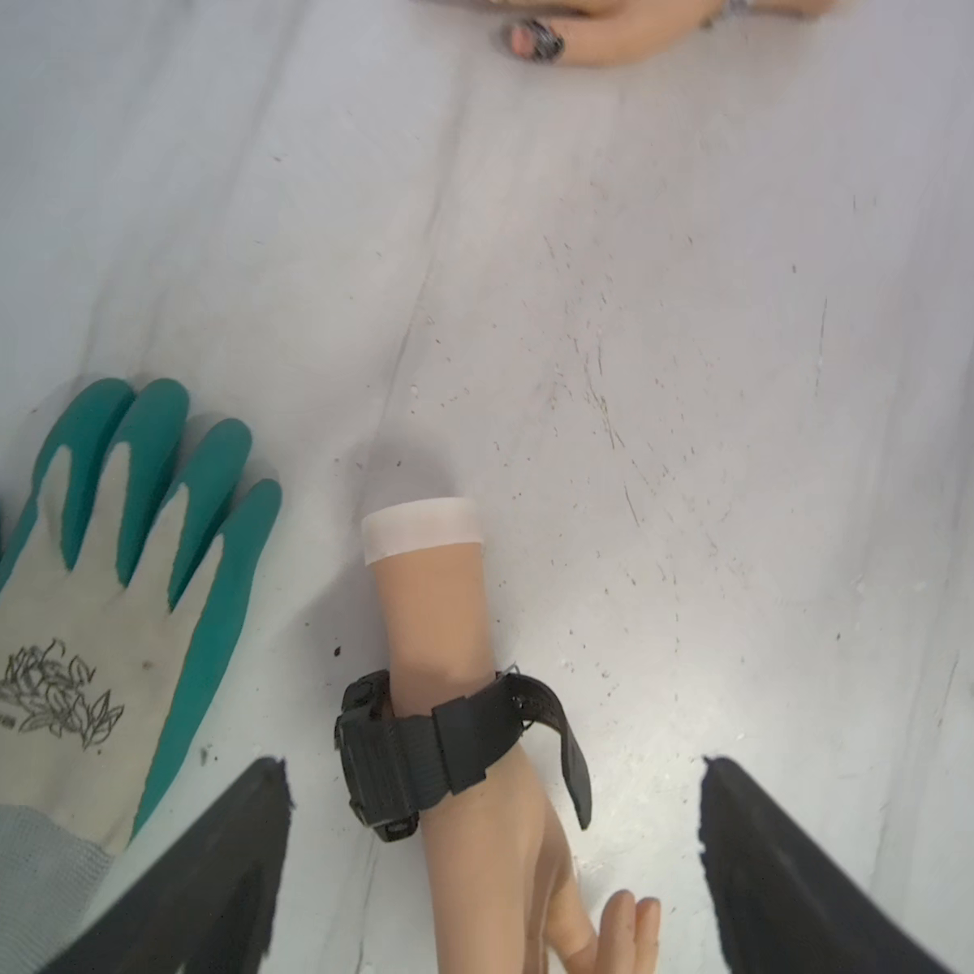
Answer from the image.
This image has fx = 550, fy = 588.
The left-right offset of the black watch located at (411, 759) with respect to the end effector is 2.8 centimeters to the left.
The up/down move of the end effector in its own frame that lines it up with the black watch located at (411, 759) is 6.7 centimeters down.
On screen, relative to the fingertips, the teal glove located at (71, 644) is higher.
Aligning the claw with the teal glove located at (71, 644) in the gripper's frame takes 16.1 centimeters to the left and 5.6 centimeters down.
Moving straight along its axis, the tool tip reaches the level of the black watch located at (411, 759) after 5.7 centimeters.
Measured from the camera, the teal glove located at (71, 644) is 20.6 centimeters away.
